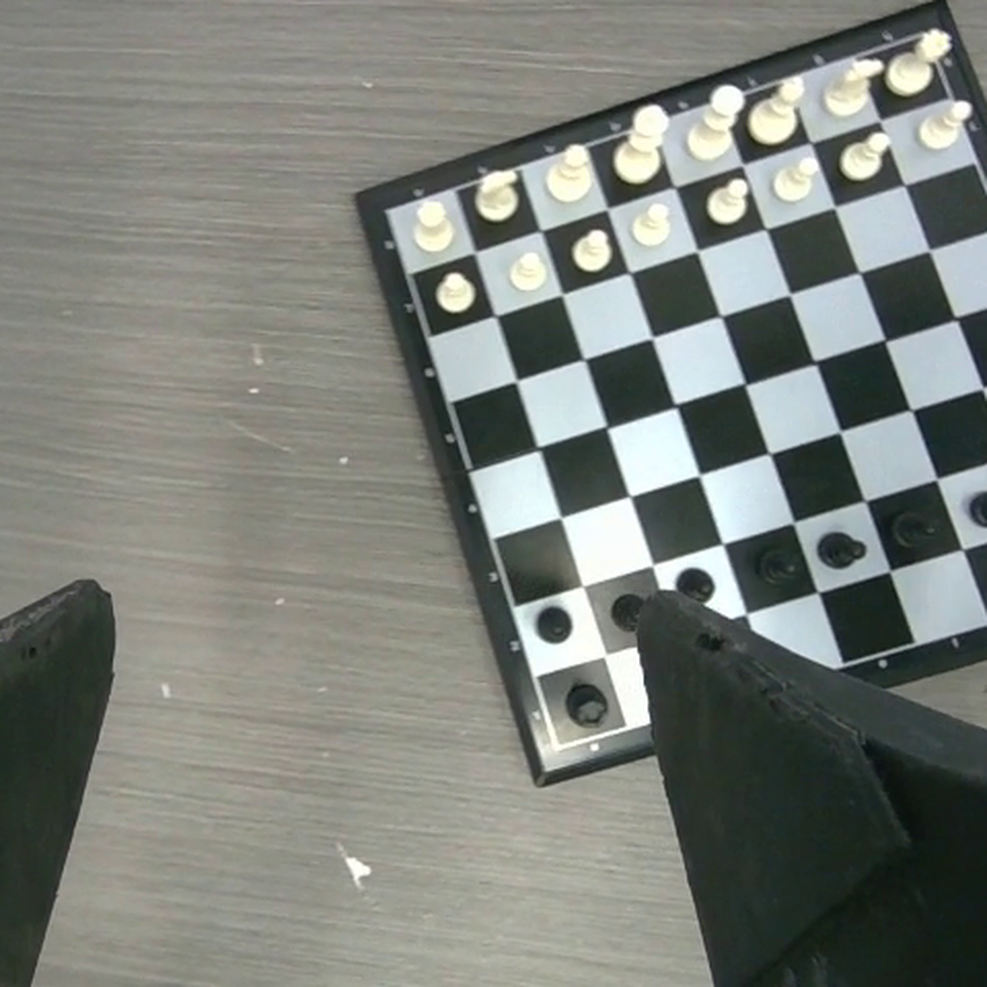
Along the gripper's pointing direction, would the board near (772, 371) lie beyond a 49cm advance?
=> Nope.
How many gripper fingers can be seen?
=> Two gripper fingers can be seen.
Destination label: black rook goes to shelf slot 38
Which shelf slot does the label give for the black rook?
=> The label gives shelf slot 38.
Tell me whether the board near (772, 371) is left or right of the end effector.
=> right
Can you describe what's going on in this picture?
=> A checkered game board with a dark border lies at an angle on a greyish wood-grain surface, running off the right side of the view. Cream-coloured pieces stand in two rows along its far side, and black pieces stand near the opposite side. Two dark gripper fingers reach in from the lower left and lower right, the right one covering part of the board.
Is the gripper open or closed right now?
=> It is open.
